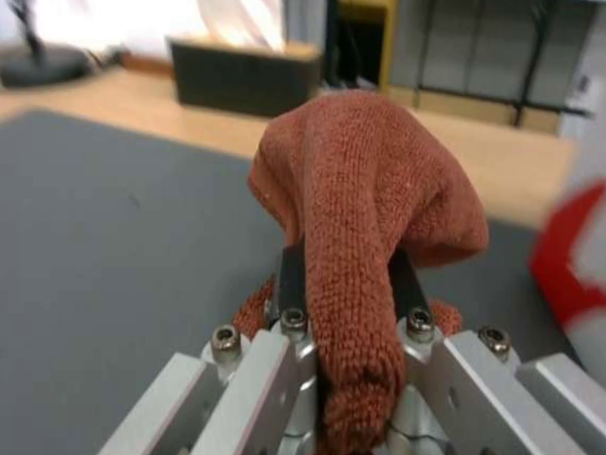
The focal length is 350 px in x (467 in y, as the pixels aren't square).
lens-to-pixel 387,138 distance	12.2 cm
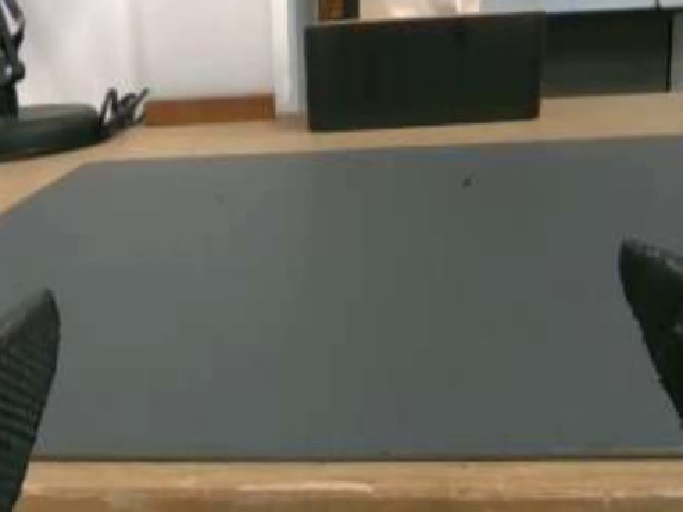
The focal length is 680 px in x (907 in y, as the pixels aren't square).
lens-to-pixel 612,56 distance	283.2 cm
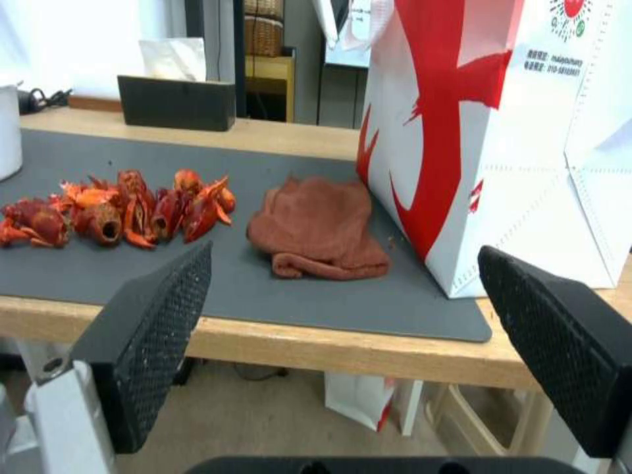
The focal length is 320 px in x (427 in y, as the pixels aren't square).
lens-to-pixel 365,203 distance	39.2 cm
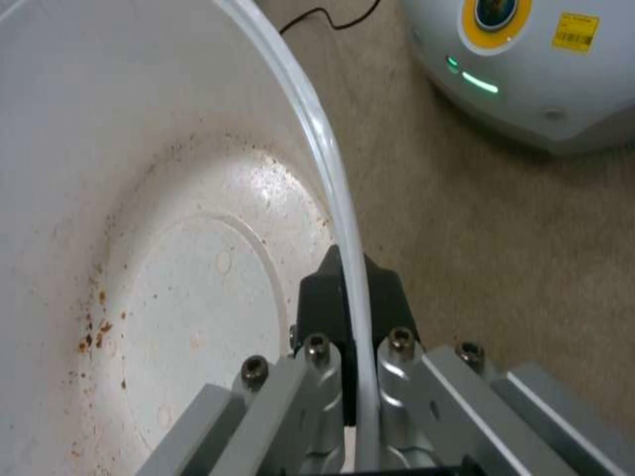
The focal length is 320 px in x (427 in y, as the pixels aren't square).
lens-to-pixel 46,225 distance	20.5 cm
